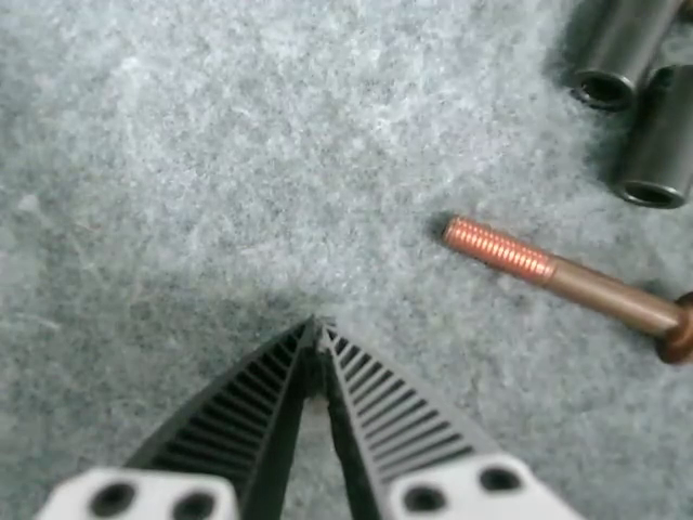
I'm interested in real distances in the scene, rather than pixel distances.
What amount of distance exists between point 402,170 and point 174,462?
89 millimetres

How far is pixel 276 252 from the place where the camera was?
13.3 cm

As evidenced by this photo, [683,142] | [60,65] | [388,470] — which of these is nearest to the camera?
[388,470]

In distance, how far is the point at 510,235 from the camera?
132 millimetres

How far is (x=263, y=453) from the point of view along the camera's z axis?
0.09m

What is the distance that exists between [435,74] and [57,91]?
0.345 feet

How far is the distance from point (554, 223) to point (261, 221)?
79 mm

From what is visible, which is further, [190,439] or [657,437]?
[657,437]

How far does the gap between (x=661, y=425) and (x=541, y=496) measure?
0.265 ft

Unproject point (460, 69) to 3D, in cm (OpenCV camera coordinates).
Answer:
(3.1, -5.2, 13.5)

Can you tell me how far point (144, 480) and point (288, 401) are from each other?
0.04m

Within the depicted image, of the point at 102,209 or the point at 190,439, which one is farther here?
the point at 102,209

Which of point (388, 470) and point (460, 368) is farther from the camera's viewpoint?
point (460, 368)

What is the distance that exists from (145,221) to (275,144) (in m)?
0.04

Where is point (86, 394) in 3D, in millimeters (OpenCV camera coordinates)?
(-70, 36, 132)

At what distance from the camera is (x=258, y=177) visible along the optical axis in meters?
0.13

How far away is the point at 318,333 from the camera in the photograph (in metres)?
0.12

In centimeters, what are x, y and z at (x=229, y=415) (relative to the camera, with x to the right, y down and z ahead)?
(-2.2, 2.9, 9.2)

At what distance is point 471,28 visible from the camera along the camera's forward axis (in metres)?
0.14

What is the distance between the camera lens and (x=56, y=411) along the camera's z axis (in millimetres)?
131

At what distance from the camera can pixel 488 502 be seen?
0.07 m

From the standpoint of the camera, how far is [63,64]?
13.7cm

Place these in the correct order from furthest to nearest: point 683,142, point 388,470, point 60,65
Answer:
1. point 60,65
2. point 683,142
3. point 388,470
